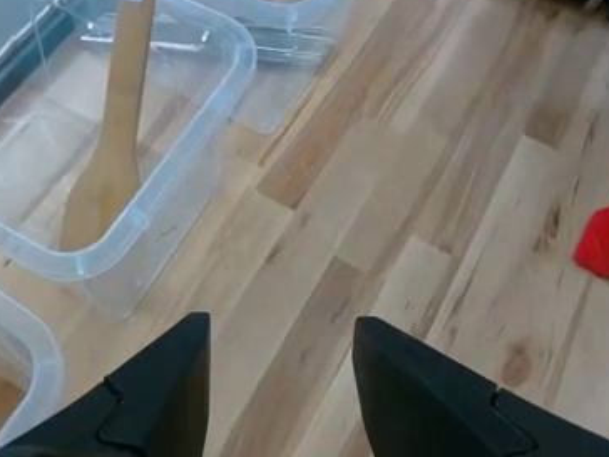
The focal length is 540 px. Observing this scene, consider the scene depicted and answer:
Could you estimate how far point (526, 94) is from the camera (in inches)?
21.07

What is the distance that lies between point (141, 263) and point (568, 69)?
44.0cm

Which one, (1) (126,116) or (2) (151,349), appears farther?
(1) (126,116)

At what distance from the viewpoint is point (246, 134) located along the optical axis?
0.477 m

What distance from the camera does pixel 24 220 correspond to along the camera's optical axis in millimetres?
411

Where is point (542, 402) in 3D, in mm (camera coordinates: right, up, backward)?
(168, -124, -402)

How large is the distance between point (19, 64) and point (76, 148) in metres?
0.101

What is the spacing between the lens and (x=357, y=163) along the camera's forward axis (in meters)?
0.477

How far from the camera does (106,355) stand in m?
0.372

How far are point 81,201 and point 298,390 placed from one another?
0.203 meters

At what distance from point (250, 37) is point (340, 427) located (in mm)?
262

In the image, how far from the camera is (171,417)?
6.8cm

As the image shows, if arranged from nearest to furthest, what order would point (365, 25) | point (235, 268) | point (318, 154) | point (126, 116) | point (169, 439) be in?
point (169, 439) < point (126, 116) < point (235, 268) < point (318, 154) < point (365, 25)

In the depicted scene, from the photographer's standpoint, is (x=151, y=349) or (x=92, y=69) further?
(x=92, y=69)

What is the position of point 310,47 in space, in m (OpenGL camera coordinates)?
(0.004, 0.172, -0.530)

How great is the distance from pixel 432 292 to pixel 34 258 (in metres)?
0.294

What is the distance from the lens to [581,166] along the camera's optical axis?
504 millimetres

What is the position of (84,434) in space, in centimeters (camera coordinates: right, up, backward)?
(-2.5, -2.3, -5.8)

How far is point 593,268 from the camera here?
0.456 m

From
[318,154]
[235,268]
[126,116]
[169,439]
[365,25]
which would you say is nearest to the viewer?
[169,439]

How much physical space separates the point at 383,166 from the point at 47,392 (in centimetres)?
33.6

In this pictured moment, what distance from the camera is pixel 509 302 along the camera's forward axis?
17.15 inches
